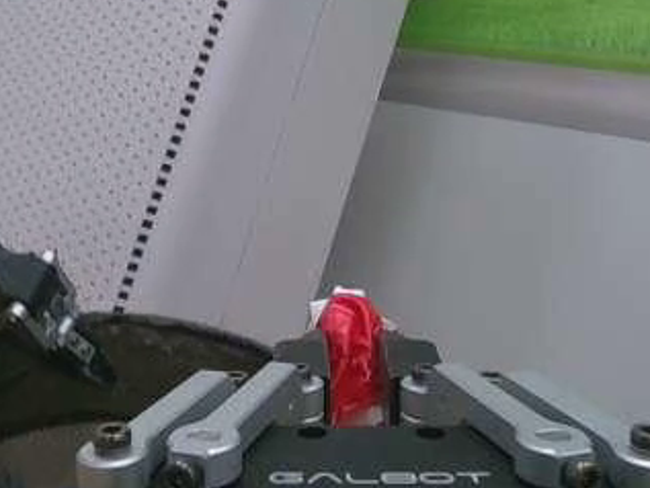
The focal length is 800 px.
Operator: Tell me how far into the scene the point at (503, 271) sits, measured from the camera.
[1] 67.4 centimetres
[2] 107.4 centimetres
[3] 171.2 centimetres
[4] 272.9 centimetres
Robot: 2
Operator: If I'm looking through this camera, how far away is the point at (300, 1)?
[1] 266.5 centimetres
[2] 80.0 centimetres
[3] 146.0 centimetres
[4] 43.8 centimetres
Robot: 2
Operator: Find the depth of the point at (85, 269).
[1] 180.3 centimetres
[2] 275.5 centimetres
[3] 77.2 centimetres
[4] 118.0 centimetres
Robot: 3
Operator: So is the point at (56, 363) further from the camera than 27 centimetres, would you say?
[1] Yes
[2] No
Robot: 1
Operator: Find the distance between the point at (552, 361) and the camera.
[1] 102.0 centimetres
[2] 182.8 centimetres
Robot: 1
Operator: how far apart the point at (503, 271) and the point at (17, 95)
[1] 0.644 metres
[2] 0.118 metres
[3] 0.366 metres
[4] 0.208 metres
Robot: 1
